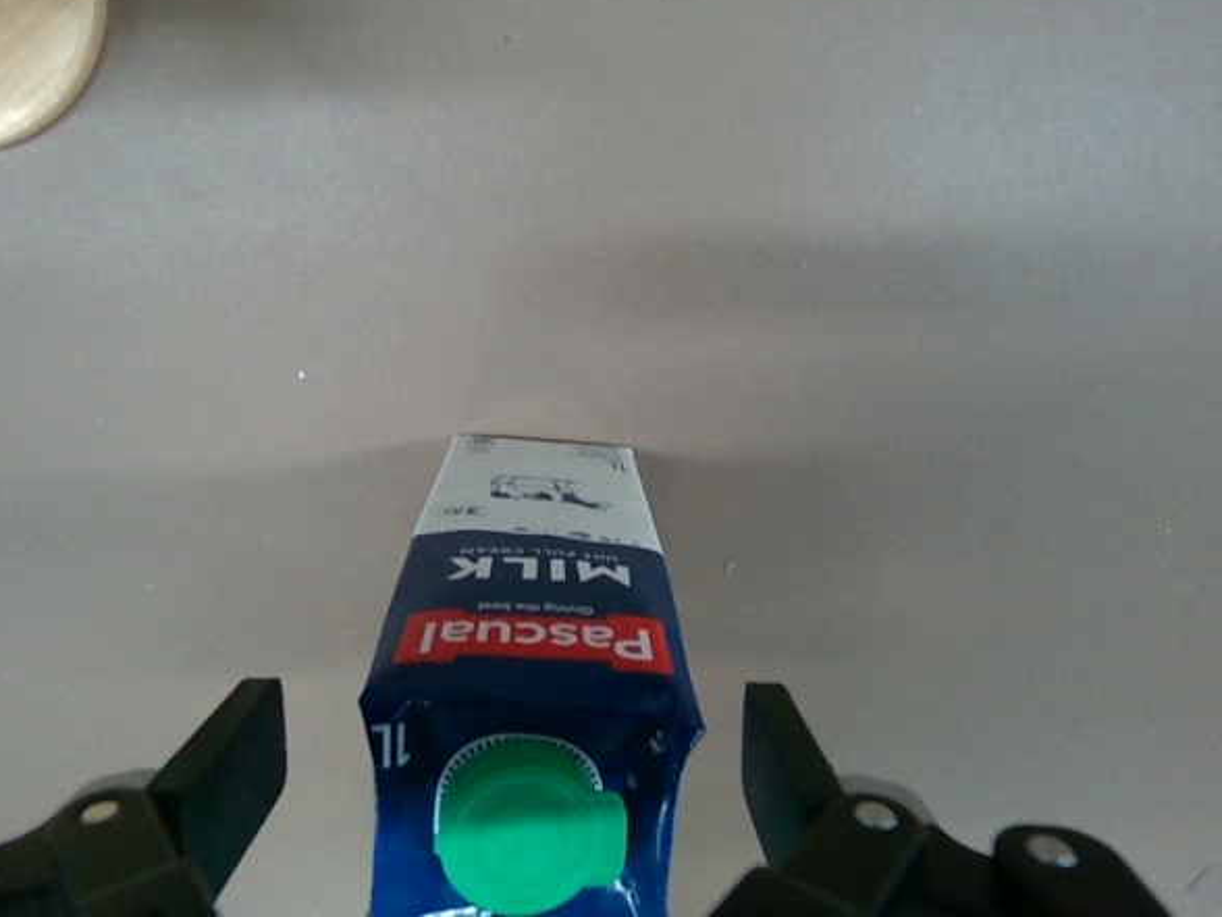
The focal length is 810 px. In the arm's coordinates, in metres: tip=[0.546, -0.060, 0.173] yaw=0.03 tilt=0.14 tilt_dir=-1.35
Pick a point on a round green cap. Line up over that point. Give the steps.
Round green cap: pixel (530, 834)
Where the gripper would land: (512, 731)
Gap right in the picture ≈ 0.004 m
Gap up in the picture ≈ -0.009 m
Picture right, in the arm's axes = (cos(yaw), sin(yaw)) = (cos(0.03), sin(0.03)) = (1.000, 0.030)
Picture up, in the arm's axes = (-sin(yaw), cos(yaw)) = (-0.030, 1.000)
Move = gap right * picture right + gap up * picture up = 0.004 * (1.000, 0.030) + (-0.009) * (-0.030, 1.000) = (0.004, -0.009) m
New position = tip + move = (0.546, -0.060) + (0.004, -0.009) = (0.550, -0.069) m
Length of the move = sqrt(0.004^2 + (-0.009)^2) = 0.010 m
Lined up before moving (within 0.02 m)? 0.010 < 0.02, so yes
